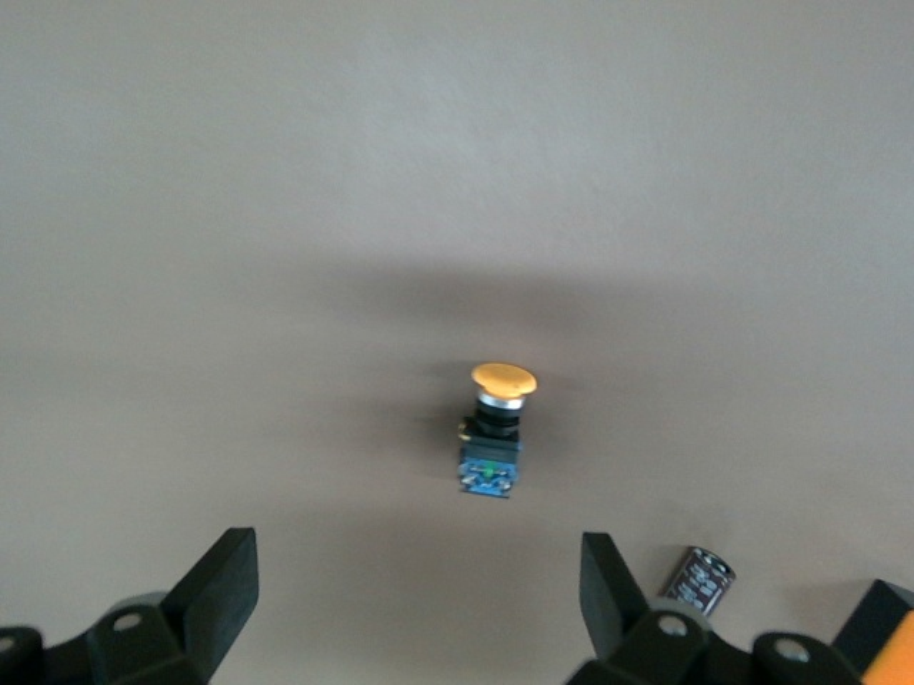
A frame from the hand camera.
Is the target, the button at <491, 430>, left or right of where the fingers are? Answer in JSON.
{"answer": "right"}
Could you work out how far sideways the hand must move to line up with the small black ribbed block at <866, 625>? Report lengths in m. Answer in JSON. Count right as positive.
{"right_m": 0.290}
How far in the gripper's pointing direction does the button at <491, 430> lie beyond the fingertips? Report lengths in m. Answer in JSON.
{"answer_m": 0.170}
How far should the end effector advance along its axis to be level with the small black ribbed block at <866, 625>? Report lengths in m. Answer in JSON.
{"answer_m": 0.192}
